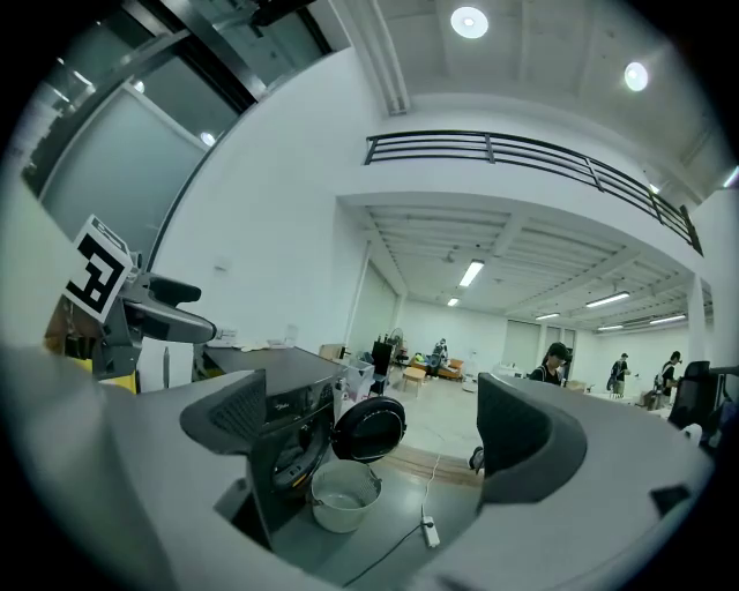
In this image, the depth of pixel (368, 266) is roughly 349 centimeters.
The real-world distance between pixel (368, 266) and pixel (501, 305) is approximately 460 centimeters.
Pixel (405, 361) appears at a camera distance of 600 centimeters.
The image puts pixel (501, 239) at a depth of 190 centimeters.
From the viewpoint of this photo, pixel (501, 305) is 483 centimeters away.
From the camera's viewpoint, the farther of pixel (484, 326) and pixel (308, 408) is pixel (484, 326).
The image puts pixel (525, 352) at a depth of 484 centimeters.
